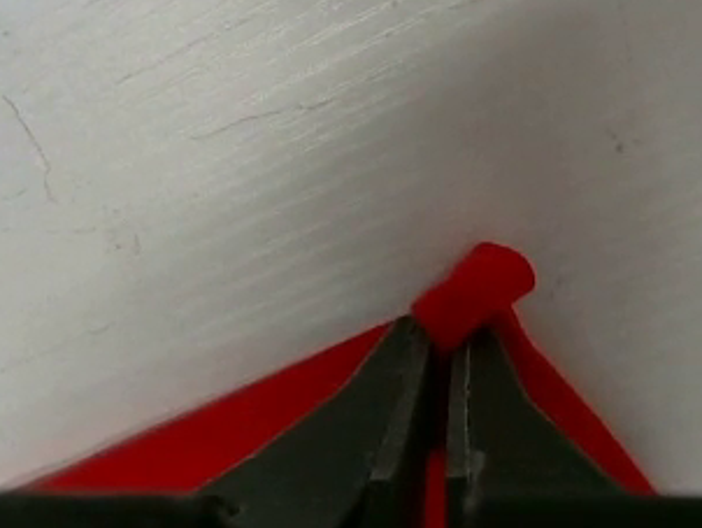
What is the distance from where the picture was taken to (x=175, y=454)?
165 millimetres

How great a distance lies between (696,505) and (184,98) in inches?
4.44

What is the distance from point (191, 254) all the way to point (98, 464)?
1.84 inches

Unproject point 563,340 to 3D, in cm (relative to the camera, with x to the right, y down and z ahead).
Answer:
(3.5, 1.3, 14.9)

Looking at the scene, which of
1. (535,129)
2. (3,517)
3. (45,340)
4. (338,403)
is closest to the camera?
(3,517)

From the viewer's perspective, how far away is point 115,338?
0.512ft

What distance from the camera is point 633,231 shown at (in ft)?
0.452

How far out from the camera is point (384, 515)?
0.275 ft

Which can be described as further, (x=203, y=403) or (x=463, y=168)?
(x=203, y=403)

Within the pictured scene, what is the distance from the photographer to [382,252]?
5.67 inches

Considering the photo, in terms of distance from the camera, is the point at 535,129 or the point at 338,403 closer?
the point at 338,403

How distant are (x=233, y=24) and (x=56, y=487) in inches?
3.64

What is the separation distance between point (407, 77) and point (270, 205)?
29mm

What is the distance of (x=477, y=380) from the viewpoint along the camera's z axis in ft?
0.382

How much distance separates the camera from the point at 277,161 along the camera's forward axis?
5.45 inches

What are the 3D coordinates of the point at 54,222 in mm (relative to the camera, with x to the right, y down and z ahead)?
(-45, -6, 147)

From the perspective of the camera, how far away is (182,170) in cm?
14.0

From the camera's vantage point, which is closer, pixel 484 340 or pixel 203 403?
pixel 484 340

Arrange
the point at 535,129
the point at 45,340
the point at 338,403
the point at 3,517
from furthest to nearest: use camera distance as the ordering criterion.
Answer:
the point at 45,340
the point at 535,129
the point at 338,403
the point at 3,517

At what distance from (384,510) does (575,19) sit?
0.245ft

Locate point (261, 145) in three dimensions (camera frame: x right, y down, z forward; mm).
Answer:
(-13, -18, 137)

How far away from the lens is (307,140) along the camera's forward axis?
13.6cm

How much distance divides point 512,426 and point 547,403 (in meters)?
0.055
